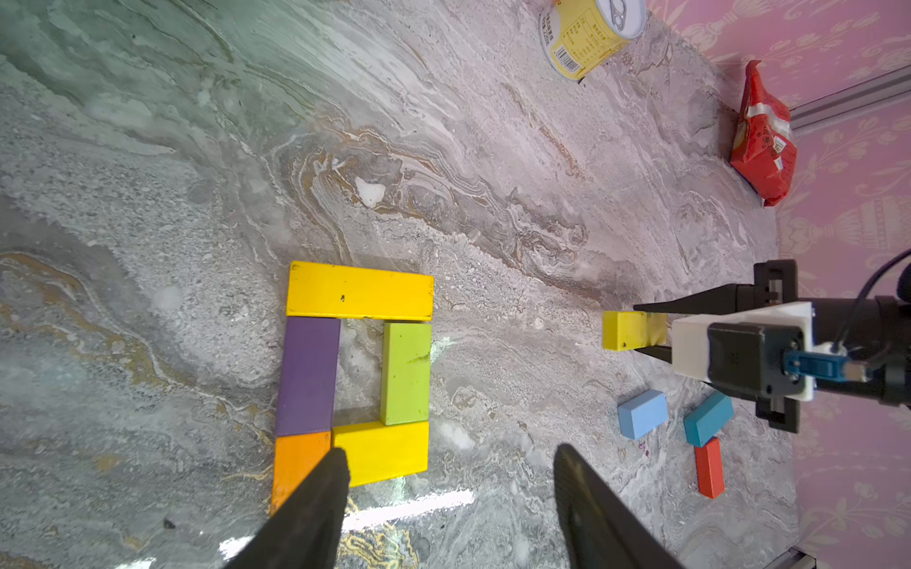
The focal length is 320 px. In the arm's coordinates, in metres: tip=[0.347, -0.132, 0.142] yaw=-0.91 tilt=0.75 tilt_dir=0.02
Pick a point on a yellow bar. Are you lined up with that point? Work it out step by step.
Yellow bar: pixel (360, 291)
Spot straight below the gripper: (353, 383)
Offset right in the image ≈ 0.000 m
Offset up in the image ≈ 0.055 m
Image right, in the arm's axes = (cos(yaw), sin(yaw)) = (cos(-0.91), sin(-0.91)) = (0.614, -0.790)
Image up, in the arm's axes = (-sin(yaw), cos(yaw)) = (0.790, 0.614)
Move = offset right · image right + offset up · image up = 0.000 · (0.614, -0.790) + 0.055 · (0.790, 0.614) = (0.043, 0.034) m
Target = tip + move = (0.347, -0.132) + (0.043, 0.034) = (0.390, -0.098) m
Distance to move = √(0.043² + 0.034²) = 0.055 m
Lined up (within 0.02 m)? 0.055 ≥ 0.02, so no
